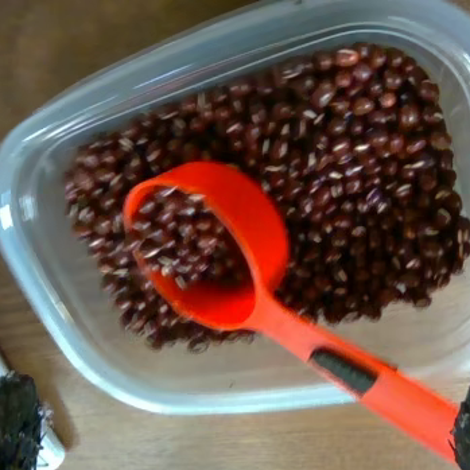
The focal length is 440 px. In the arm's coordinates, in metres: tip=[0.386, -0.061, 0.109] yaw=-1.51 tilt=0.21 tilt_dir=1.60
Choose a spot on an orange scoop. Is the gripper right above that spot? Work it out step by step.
Orange scoop: pixel (229, 309)
Where the gripper would land: (292, 274)
Gap right in the picture ≈ -0.022 m
Gap up in the picture ≈ -0.017 m
Picture right, in the arm's axes = (cos(yaw), sin(yaw)) = (cos(-1.51), sin(-1.51)) = (0.061, -0.998)
Picture up, in the arm's axes = (-sin(yaw), cos(yaw)) = (0.998, 0.061)
Move = gap right × picture right + gap up × picture up = -0.022 × (0.061, -0.998) + (-0.017) × (0.998, 0.061) = (-0.018, 0.021) m
Goal = tip + move = (0.386, -0.061) + (-0.018, 0.021) = (0.368, -0.040) m
Distance to move = √((-0.018)² + 0.021²) = 0.028 m
Lined up (within 0.02 m)? 0.028 ≥ 0.02, so no
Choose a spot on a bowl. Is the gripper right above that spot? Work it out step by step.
Bowl: pixel (445, 338)
Where the gripper would land: (292, 274)
Gap right in the picture ≈ 0.049 m
Gap up in the picture ≈ -0.011 m
Picture right, in the arm's axes = (cos(yaw), sin(yaw)) = (cos(-1.51), sin(-1.51)) = (0.061, -0.998)
Picture up, in the arm's axes = (-sin(yaw), cos(yaw)) = (0.998, 0.061)
Move = gap right × picture right + gap up × picture up = 0.049 × (0.061, -0.998) + (-0.011) × (0.998, 0.061) = (-0.008, -0.050) m
Goal = tip + move = (0.386, -0.061) + (-0.008, -0.050) = (0.378, -0.111) m
Distance to move = √((-0.008)² + (-0.050)²) = 0.051 m
Lined up (within 0.02 m)? 0.051 ≥ 0.02, so no
